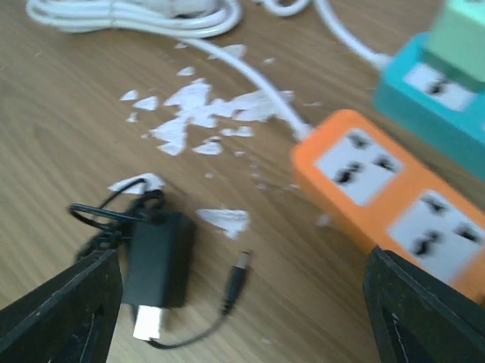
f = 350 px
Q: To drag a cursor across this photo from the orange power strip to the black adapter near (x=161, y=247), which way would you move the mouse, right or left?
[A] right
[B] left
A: [B] left
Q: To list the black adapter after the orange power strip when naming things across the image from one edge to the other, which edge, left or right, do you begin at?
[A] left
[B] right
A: [B] right
